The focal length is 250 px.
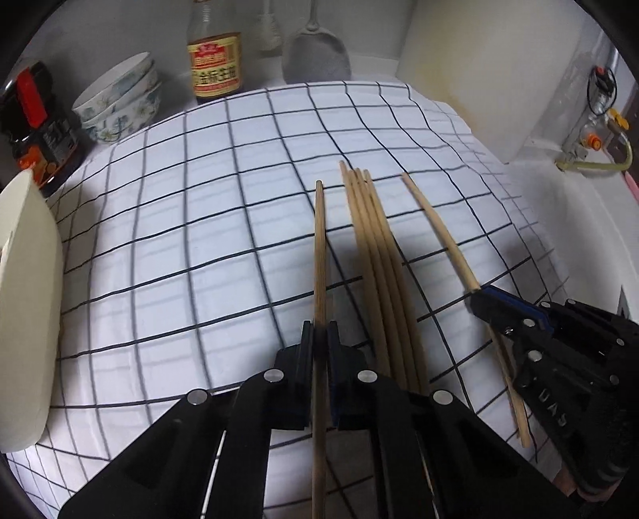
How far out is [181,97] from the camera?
0.254 metres

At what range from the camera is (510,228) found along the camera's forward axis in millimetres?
187

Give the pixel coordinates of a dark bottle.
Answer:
(36,124)

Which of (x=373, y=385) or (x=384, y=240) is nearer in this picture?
(x=373, y=385)

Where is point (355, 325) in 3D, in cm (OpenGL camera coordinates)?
(2.1, -3.4, -14.0)

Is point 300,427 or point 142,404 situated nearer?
point 300,427

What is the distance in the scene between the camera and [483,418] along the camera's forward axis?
113 millimetres

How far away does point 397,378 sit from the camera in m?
0.122

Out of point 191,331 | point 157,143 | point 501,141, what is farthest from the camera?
point 501,141

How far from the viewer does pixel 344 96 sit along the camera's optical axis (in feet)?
0.786

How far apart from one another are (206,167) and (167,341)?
0.487ft

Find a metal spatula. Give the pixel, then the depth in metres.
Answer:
(316,56), 0.220 metres

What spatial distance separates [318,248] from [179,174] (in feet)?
0.482

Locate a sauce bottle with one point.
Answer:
(216, 64)

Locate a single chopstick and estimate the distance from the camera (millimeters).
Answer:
(320, 248), 157 millimeters

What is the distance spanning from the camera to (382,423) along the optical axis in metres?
0.056

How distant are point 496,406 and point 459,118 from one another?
35.8cm

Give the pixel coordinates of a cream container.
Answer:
[24,300]

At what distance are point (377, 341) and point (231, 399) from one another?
88mm

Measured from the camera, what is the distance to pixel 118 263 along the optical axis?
14.1 centimetres

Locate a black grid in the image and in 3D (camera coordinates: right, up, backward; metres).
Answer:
(180, 240), at (-0.100, 0.020, -0.155)

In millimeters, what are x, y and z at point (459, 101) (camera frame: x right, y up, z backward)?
(213, 253, -265)

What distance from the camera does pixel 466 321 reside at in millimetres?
145
